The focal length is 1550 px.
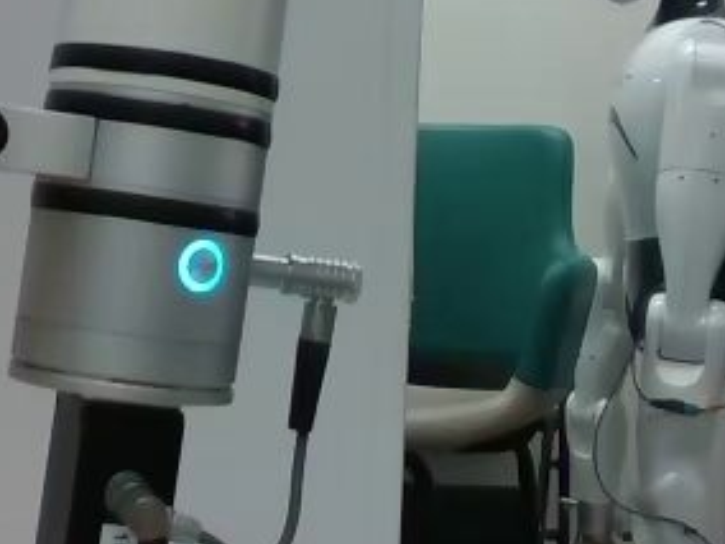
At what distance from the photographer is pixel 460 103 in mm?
2599

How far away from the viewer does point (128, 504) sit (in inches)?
17.05

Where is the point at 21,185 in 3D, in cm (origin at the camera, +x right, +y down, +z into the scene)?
(-17.6, -4.5, 79.7)

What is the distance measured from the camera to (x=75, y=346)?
17.05 inches

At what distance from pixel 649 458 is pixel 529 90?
892 mm

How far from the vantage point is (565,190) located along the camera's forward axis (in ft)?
5.755

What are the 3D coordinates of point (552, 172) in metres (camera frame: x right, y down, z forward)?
(0.214, -0.112, 1.757)

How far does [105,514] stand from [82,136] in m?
0.107

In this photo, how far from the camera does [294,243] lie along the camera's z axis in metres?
0.791

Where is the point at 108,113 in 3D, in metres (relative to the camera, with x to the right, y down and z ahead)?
(-0.071, -0.045, 0.433)

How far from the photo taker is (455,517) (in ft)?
7.261

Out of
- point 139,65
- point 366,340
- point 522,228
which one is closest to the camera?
point 139,65

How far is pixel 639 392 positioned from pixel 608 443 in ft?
0.325

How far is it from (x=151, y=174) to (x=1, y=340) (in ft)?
1.306

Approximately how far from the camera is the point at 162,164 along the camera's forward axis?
43.3cm

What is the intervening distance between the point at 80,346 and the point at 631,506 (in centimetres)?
153.9

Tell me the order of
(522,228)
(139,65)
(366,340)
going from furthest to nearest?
1. (522,228)
2. (366,340)
3. (139,65)

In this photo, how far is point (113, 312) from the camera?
432mm

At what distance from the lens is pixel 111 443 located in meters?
0.438

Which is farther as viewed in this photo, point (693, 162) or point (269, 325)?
point (693, 162)

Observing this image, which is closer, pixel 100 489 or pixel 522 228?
pixel 100 489

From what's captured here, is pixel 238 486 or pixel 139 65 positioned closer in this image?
pixel 139 65

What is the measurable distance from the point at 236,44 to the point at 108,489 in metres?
0.131
